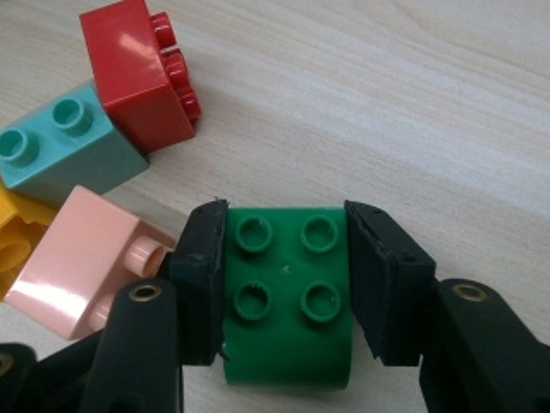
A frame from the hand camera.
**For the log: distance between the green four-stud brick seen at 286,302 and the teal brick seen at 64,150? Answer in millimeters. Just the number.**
69

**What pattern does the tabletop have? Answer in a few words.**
Pale wood grain

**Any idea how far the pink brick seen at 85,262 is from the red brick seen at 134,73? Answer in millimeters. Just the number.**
51

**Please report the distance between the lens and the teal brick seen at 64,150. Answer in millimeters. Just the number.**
94

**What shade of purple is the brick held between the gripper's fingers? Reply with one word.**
Green

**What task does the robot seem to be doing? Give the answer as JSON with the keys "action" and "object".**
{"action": "grasping", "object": "toy building brick"}

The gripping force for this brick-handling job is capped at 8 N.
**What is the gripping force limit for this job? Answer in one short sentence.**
The gripping force limit is 8 N.

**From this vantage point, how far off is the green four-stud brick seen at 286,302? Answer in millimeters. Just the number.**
86

